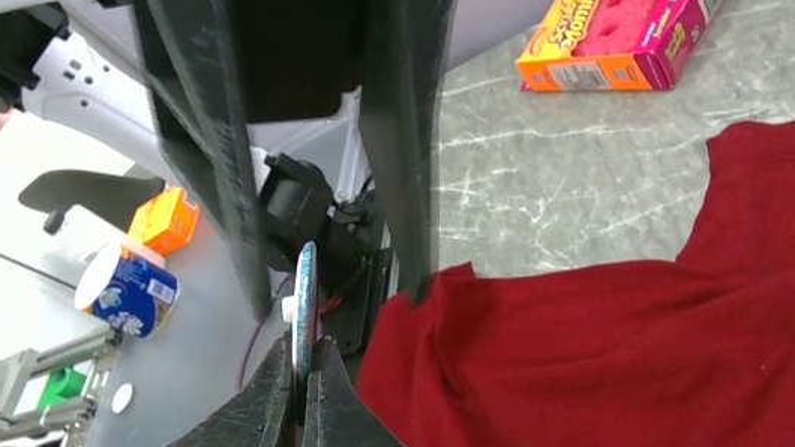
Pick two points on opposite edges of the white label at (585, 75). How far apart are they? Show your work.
True size ~ 4.6 cm
Endpoints: (552, 75), (605, 75)
Apparent size = 605 - 552 = 53 px
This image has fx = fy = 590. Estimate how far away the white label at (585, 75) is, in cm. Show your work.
Depth = focal length * true size / apparent size = 590 * 4.6 / 53 = 51.2 cm
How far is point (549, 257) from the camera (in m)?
0.460
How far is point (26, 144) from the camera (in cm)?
242.5
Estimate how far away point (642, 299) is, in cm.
38.6
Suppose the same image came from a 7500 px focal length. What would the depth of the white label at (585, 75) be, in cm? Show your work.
Depth = focal length * true size / apparent size = 7500 * 4.6 / 53 = 650.9 cm
